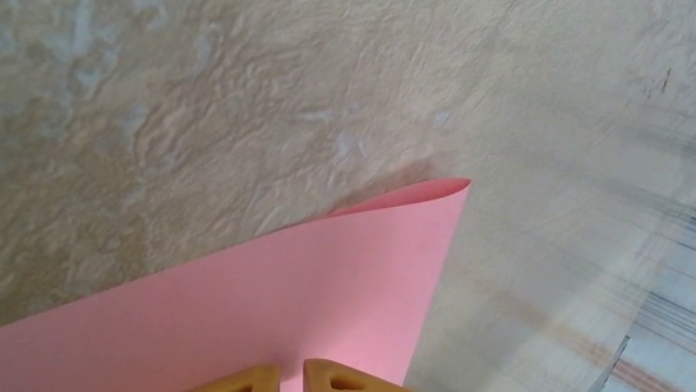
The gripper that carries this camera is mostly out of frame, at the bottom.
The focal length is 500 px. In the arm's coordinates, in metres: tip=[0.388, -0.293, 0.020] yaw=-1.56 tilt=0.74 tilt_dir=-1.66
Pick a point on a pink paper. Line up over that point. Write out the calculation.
Pink paper: pixel (336, 286)
Going straight down, the gripper lands at: (285, 380)
Offset right in the image ≈ 0.012 m
Offset up in the image ≈ 0.016 m
Image right, in the arm's axes = (cos(yaw), sin(yaw)) = (cos(-1.56), sin(-1.56)) = (0.011, -1.000)
Image up, in the arm's axes = (-sin(yaw), cos(yaw)) = (1.000, 0.011)
Move = offset right × image right + offset up × image up = 0.012 × (0.011, -1.000) + 0.016 × (1.000, 0.011) = (0.016, -0.012) m
Target = tip + move = (0.388, -0.293) + (0.016, -0.012) = (0.404, -0.305) m
Distance to move = √(0.016² + (-0.012)²) = 0.02000 m
Lined up to begin with (within 0.02 m)? 0.02000 ≥ 0.02, so no
